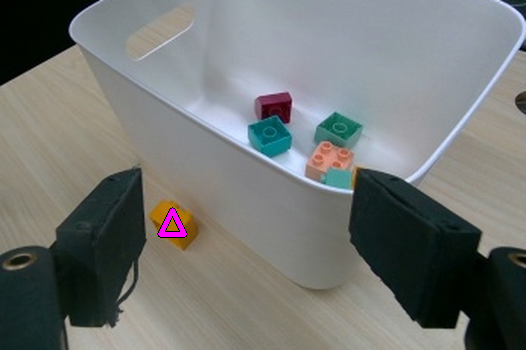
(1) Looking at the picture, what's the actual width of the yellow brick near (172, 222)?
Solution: Approx. 41 mm.
